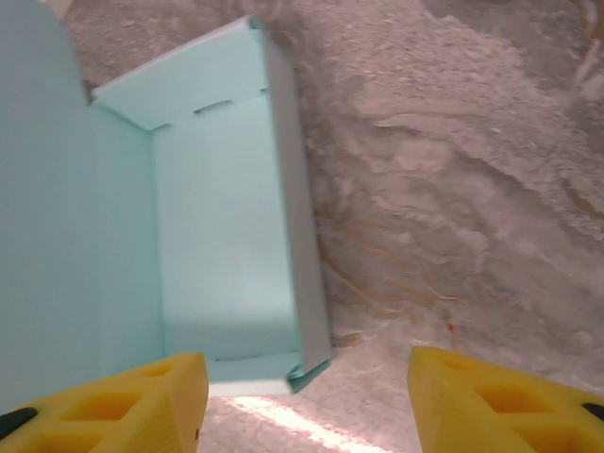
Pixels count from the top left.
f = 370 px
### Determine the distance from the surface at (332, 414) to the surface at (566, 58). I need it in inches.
7.1

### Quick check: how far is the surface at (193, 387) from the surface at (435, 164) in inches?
5.1

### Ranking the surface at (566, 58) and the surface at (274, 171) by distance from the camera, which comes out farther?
surface at (274, 171)

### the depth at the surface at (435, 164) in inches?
6.4

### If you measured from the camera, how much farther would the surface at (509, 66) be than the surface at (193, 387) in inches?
2.7

